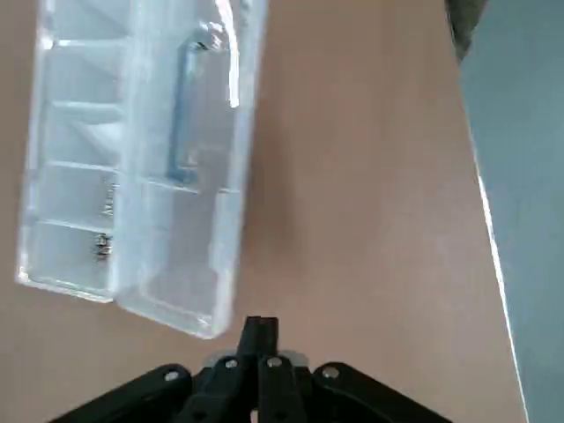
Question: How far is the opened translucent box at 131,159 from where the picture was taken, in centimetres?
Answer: 28.9 cm

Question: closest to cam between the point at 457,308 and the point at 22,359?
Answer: the point at 457,308

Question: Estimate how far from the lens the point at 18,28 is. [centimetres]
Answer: 44.8 cm

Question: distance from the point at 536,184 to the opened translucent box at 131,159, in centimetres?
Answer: 130.5 cm

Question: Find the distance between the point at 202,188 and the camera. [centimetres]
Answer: 28.8 cm

